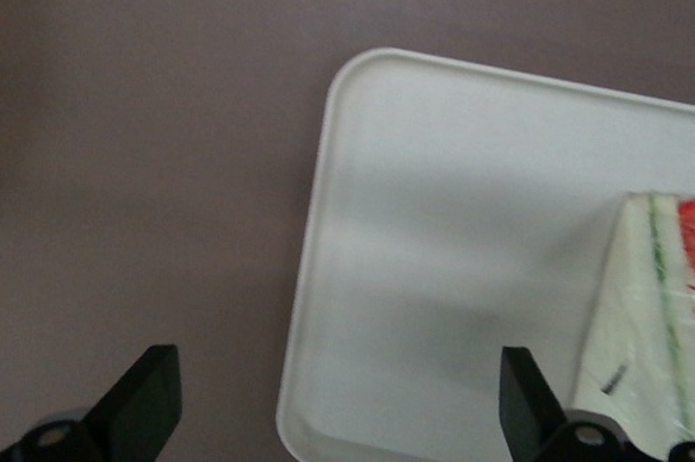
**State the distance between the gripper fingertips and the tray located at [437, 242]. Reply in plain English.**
Estimated at 163 mm.

